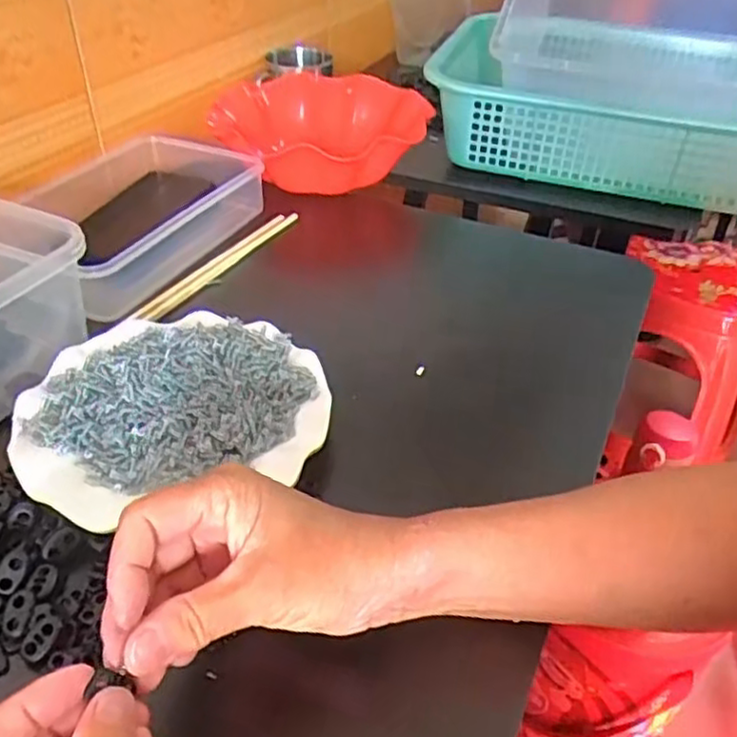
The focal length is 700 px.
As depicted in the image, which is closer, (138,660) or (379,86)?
(138,660)

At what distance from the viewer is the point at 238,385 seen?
440 mm

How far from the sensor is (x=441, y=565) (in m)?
0.292

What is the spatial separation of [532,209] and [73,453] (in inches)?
20.44

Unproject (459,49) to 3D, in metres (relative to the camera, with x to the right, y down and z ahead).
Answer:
(0.114, -0.400, 0.874)

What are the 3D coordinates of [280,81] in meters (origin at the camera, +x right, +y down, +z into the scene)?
(-0.105, -0.344, 0.836)

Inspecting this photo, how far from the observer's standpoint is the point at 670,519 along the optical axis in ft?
1.052

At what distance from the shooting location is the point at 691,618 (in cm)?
33.2

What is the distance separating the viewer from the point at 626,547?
0.316 meters

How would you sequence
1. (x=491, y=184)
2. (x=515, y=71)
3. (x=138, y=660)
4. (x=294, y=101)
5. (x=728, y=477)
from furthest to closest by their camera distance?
(x=294, y=101) → (x=491, y=184) → (x=515, y=71) → (x=728, y=477) → (x=138, y=660)

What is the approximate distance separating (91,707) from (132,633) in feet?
0.089

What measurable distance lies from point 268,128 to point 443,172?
0.214 m

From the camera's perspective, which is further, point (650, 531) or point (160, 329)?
point (160, 329)

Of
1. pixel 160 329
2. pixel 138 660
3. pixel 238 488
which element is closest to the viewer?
pixel 138 660

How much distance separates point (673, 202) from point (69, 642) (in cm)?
66.1

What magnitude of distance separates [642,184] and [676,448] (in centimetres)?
26.9

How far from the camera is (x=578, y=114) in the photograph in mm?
664

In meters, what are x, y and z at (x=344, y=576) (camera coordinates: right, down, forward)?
(-0.010, 0.083, 0.277)

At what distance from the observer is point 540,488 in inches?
19.09

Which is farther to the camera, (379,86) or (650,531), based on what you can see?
(379,86)

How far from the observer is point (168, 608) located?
0.267 metres

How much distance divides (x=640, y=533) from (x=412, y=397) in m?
0.205

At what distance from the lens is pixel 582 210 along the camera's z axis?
2.334 feet
